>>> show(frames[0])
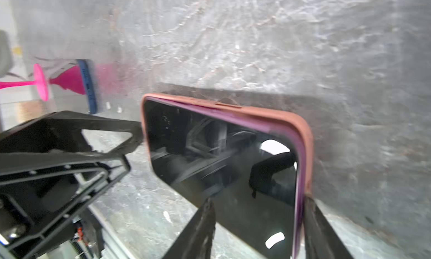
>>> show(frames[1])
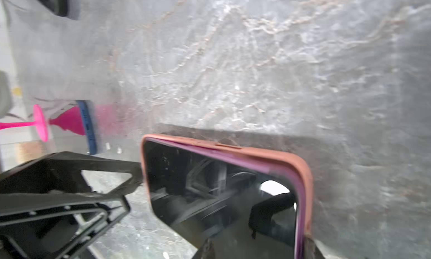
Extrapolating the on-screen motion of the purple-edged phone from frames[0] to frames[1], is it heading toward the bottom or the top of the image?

The bottom.

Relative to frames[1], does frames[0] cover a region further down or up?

Down.

